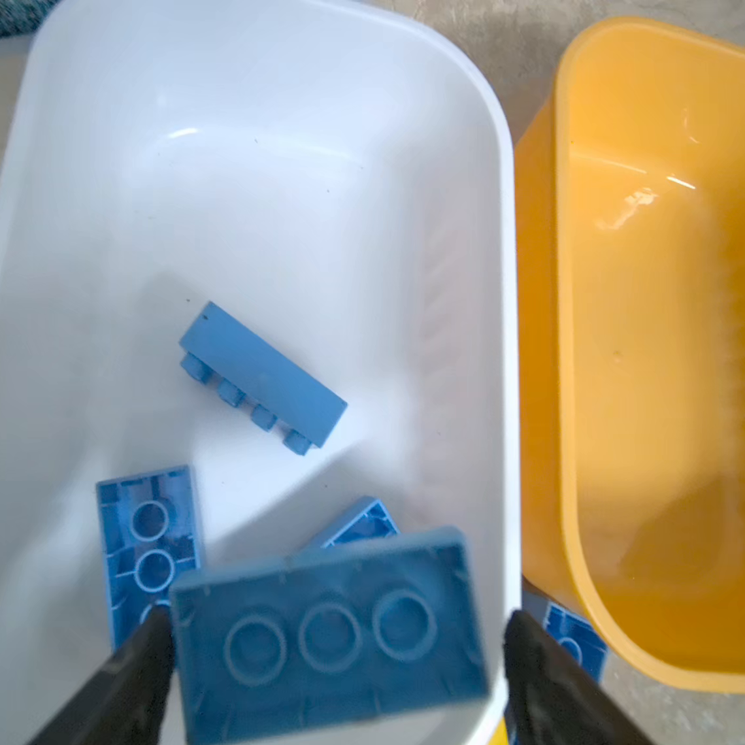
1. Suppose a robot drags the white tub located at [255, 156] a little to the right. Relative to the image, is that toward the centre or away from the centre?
toward the centre
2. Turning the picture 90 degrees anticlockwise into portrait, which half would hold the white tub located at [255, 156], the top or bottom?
bottom
